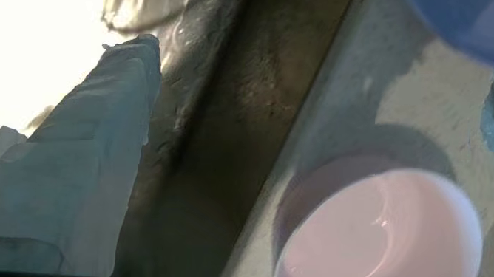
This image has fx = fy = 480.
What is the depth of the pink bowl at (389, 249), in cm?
28.5
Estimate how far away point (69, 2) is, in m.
0.430
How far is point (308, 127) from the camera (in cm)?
27.7
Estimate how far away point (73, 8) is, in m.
0.432
